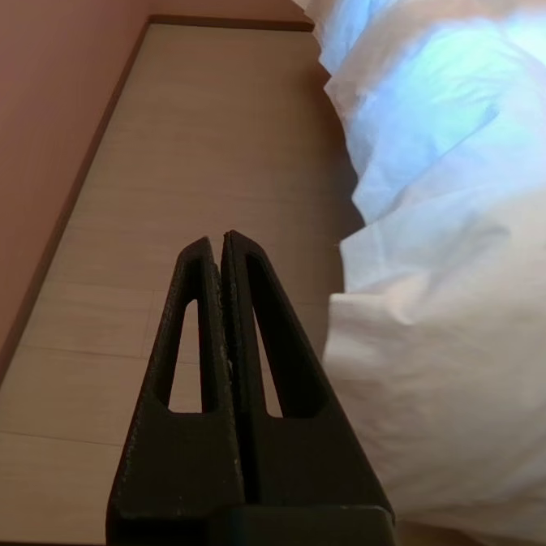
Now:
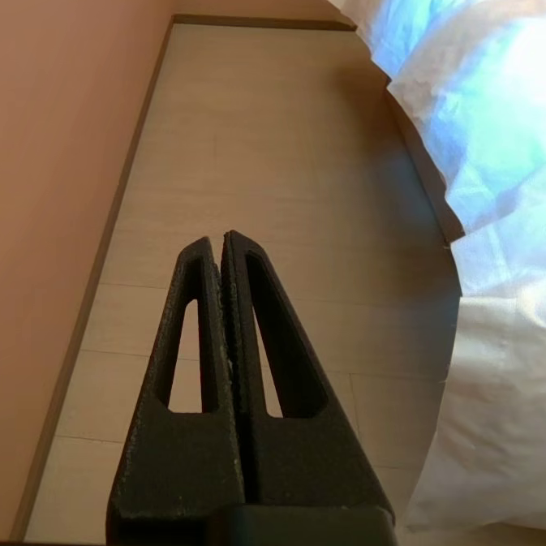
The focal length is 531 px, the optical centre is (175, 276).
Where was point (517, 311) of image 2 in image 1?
[382, 308]
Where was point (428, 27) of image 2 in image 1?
[365, 28]
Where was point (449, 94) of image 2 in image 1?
[369, 93]
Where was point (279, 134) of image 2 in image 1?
[241, 134]
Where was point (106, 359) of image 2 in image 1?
[43, 355]
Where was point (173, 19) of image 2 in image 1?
[149, 19]
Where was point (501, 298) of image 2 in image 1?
[370, 295]
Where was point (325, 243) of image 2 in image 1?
[275, 243]
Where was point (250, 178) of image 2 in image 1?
[207, 177]
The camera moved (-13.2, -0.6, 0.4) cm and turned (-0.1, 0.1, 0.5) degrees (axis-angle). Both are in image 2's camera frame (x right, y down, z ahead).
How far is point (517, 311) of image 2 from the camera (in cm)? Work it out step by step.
In image 1: (382, 308)
Lens distortion: small
Corrected for the turn = (382, 308) rotated by (0.1, -0.1, -0.5) degrees = (381, 305)
Shift in x = 381 - 517 = -136 px
Pixels from centre = 381 - 175 = 206 px
Depth = (focal length × move right - pixels from centre × move ahead) / shift = (531 × (-13.2) - 206 × 0.4) / (-136) = (-7009.2 - 82.4) / (-136) = -7091.6 / (-136) = 52.1 cm
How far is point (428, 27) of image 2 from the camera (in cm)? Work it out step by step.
In image 1: (365, 28)
Lens distortion: small
Corrected for the turn = (365, 28) rotated by (0.1, -0.1, -0.5) degrees = (362, 25)
Shift in x = 362 - 428 = -66 px
Pixels from centre = 362 - 175 = 187 px
Depth = (focal length × move right - pixels from centre × move ahead) / shift = (531 × (-13.2) - 187 × 0.4) / (-66) = (-7009.2 - 74.8) / (-66) = -7084 / (-66) = 107.3 cm
